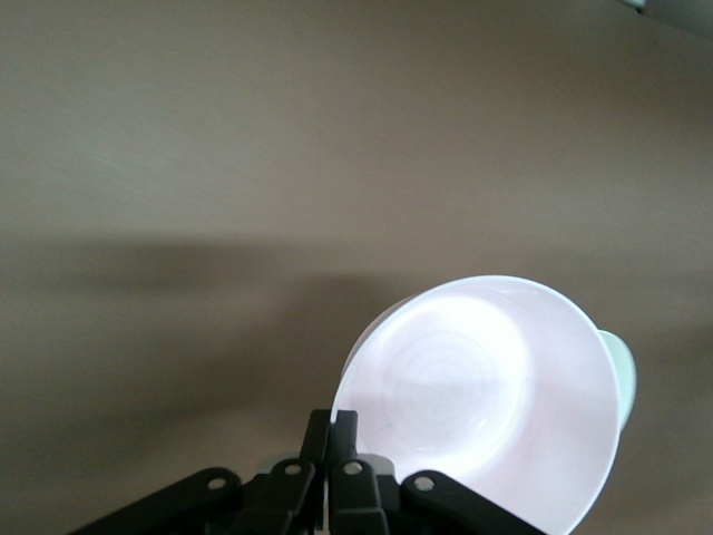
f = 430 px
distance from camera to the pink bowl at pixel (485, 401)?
20.0 cm

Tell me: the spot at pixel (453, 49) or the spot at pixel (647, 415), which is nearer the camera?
The spot at pixel (453, 49)

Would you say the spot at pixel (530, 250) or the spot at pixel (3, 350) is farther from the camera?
The spot at pixel (530, 250)

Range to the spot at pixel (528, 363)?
19.5 cm

